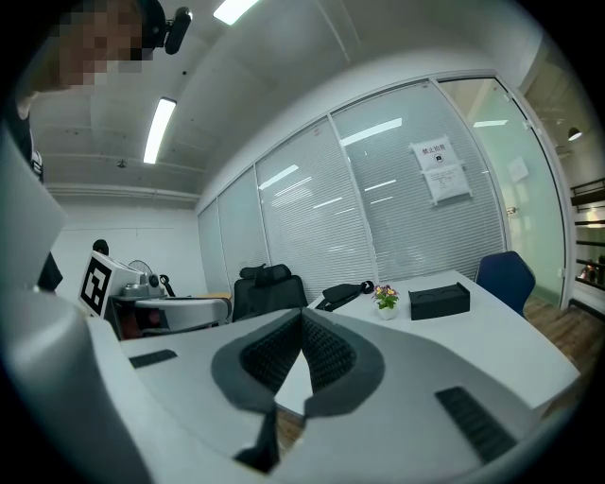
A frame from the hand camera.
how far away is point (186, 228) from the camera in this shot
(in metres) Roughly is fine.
2.66 m.
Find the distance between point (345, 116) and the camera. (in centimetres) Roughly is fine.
106 cm.
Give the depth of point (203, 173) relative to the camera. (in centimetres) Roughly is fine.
263 cm.
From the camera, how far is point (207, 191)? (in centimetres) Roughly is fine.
248 cm.
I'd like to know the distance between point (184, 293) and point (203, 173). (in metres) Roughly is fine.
2.61 m.
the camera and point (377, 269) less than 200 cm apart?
Yes.
